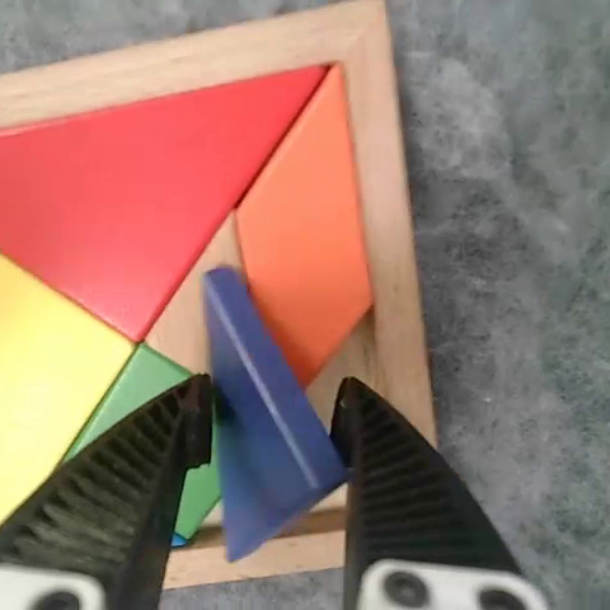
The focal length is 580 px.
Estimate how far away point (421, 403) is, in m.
0.127
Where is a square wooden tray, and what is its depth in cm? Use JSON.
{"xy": [346, 34], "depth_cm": 11.1}
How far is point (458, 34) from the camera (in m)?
0.118
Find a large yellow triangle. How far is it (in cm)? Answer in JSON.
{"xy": [19, 362], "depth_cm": 13.3}
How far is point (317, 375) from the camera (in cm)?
12.8
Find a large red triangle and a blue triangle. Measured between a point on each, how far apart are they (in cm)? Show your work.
Large red triangle: at (107, 200), depth ≈ 12.2 cm
Blue triangle: at (278, 460), depth ≈ 10.4 cm
Gap in the image plane ≈ 6.1 cm
Depth gap = 12.2 - 10.4 = 1.8 cm
Straight-line distance = √(gap in the image plane² + depth gap²) = √(6.1² + 1.8²) = 6.4 cm
